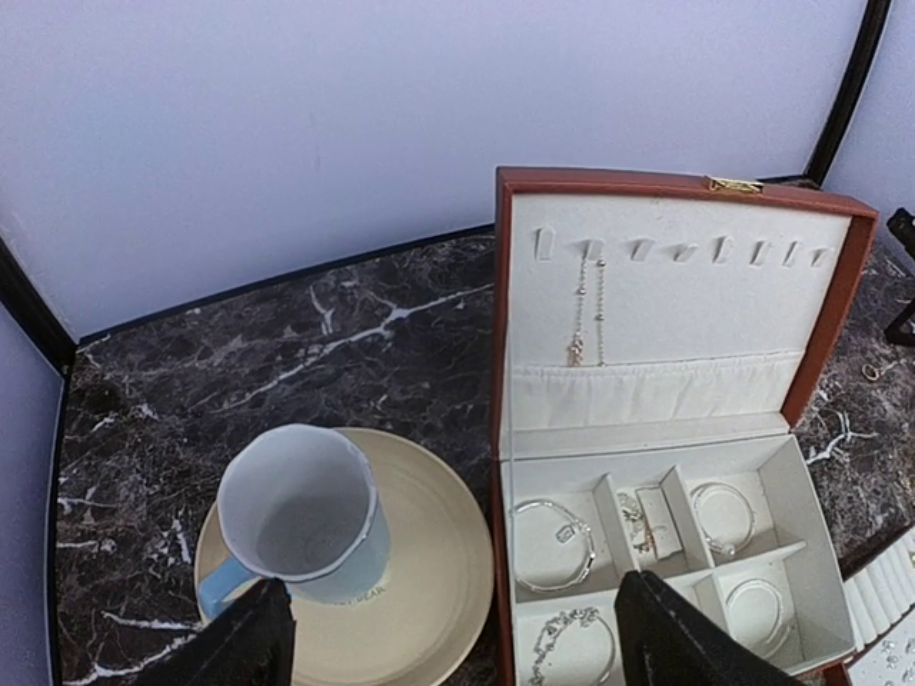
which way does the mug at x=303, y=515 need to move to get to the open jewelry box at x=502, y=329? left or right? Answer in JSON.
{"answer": "right"}
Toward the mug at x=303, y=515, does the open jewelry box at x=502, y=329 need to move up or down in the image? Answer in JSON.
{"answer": "down"}
